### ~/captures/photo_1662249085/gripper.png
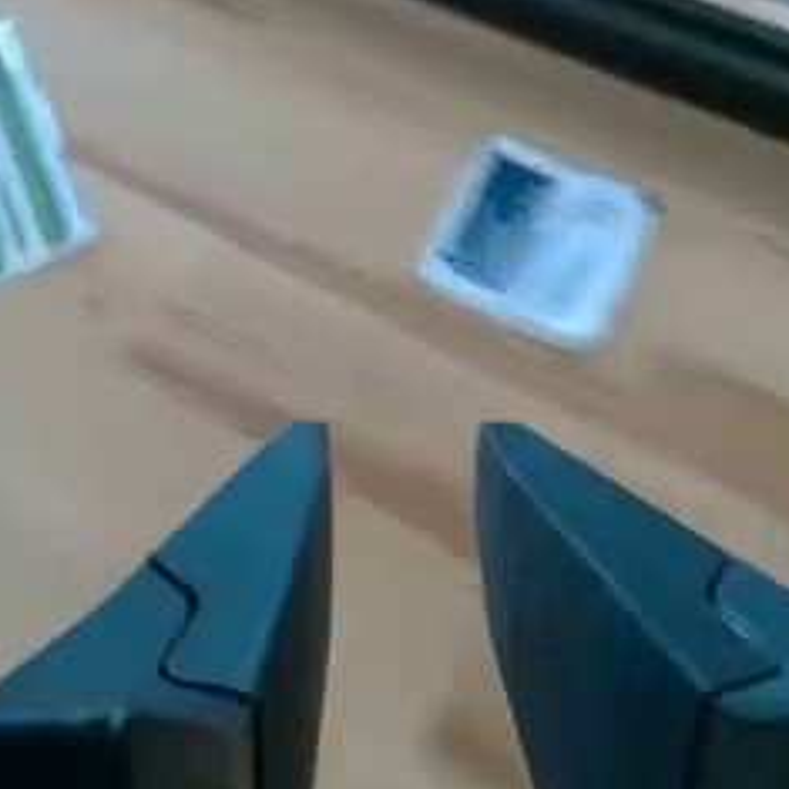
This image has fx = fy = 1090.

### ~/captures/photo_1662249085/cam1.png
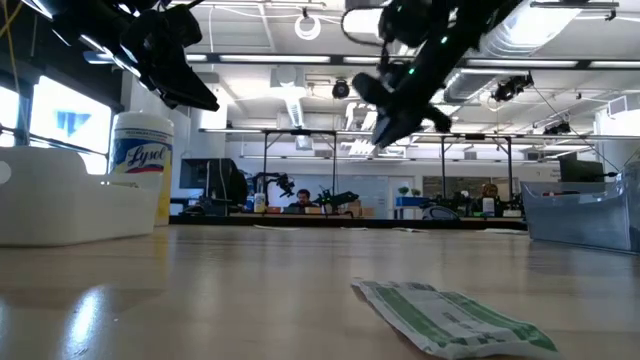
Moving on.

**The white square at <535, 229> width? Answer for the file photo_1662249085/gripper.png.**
5.3 cm

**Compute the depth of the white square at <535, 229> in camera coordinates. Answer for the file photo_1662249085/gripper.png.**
29.6 cm

